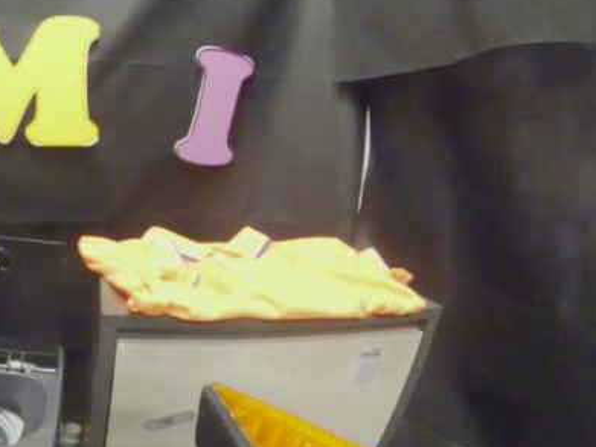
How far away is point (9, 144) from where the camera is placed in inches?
33.14

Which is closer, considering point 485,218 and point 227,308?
point 227,308

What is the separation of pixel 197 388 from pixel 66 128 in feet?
2.262

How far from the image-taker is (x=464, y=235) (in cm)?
90.9

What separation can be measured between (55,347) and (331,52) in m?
0.904

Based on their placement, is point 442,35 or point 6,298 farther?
point 442,35

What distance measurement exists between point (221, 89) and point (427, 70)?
45.0cm

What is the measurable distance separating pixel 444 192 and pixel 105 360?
735 mm

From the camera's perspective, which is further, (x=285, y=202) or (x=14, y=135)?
(x=285, y=202)

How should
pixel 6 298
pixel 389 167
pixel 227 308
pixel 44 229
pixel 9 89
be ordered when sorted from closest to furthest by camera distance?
1. pixel 227 308
2. pixel 6 298
3. pixel 9 89
4. pixel 44 229
5. pixel 389 167

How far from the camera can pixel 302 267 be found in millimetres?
620

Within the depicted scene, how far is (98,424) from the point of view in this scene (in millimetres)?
439

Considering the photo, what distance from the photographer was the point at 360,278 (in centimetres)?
58.4

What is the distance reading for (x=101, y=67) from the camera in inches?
35.15

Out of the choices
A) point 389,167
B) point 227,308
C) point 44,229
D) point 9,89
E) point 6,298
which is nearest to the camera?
point 227,308

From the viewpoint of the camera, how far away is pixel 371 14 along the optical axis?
0.977m

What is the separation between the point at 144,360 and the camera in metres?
0.434

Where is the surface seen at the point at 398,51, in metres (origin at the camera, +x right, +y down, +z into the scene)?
(0.234, -0.377, 0.930)

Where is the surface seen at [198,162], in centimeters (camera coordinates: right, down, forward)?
(-21.1, -15.0, 103.6)

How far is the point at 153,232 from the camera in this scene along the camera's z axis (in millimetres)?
670

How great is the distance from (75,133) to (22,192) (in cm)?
18.1

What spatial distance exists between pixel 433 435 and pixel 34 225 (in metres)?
1.006

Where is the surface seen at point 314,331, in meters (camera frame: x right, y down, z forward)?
(0.023, 0.123, 0.495)
